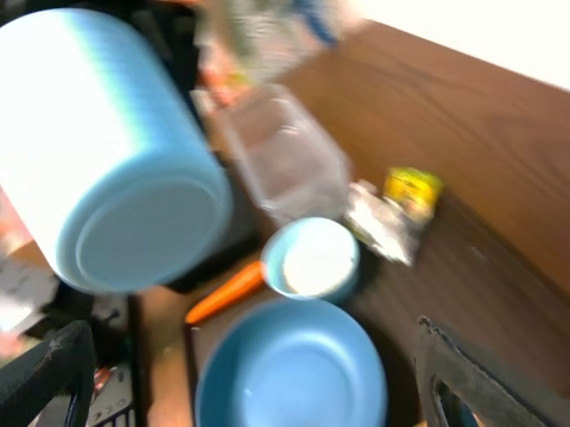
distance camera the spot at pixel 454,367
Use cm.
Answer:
8.1cm
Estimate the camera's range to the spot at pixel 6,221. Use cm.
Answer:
88.3cm
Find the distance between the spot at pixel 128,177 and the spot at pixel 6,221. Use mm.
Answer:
1002mm
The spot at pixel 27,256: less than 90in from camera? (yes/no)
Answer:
yes
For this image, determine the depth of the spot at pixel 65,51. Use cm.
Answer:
12.4cm
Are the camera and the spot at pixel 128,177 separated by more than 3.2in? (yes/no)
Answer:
yes
